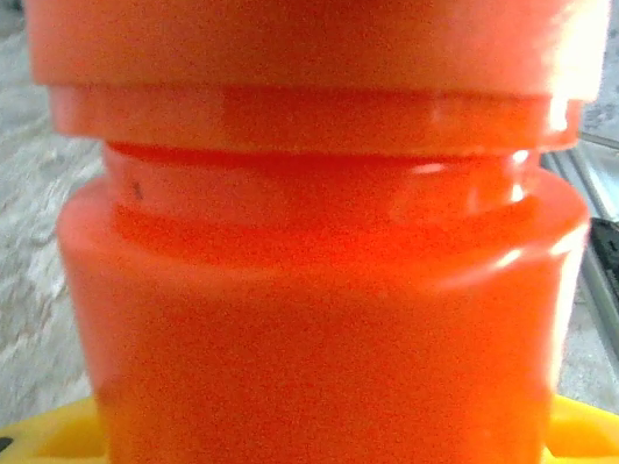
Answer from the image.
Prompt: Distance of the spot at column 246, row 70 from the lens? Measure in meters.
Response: 0.044

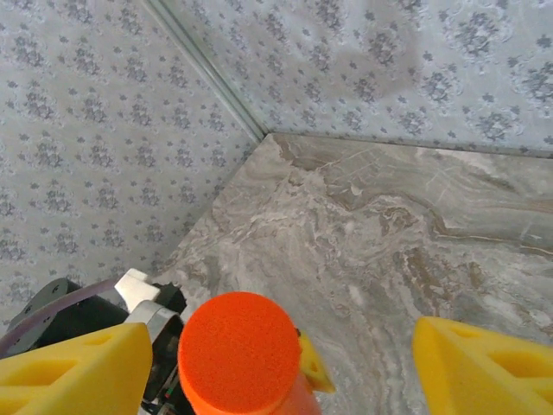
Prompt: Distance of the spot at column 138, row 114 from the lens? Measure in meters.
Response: 0.695

